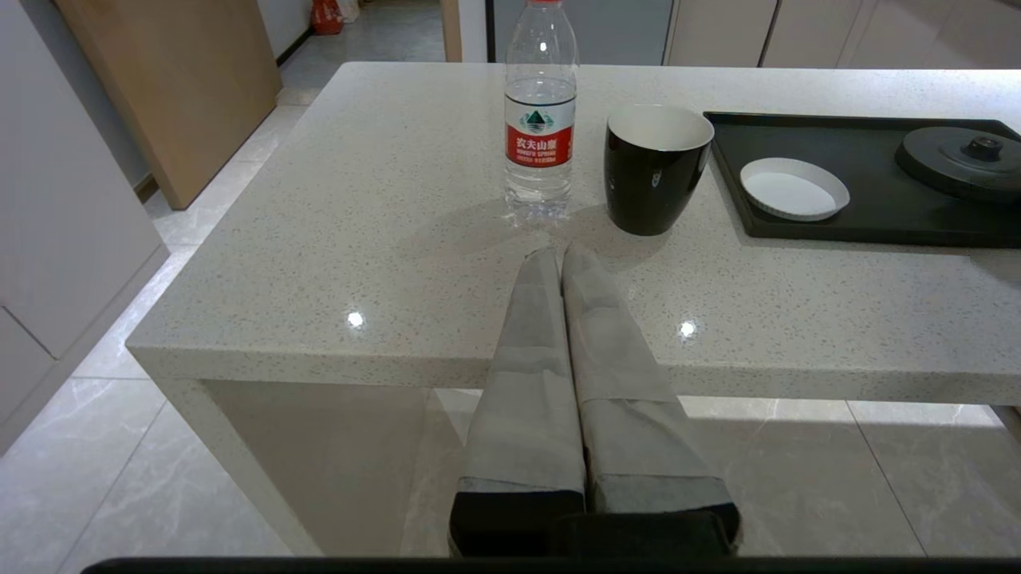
how wide is the mug at (657, 134), more than 5 cm? (yes/no)
yes

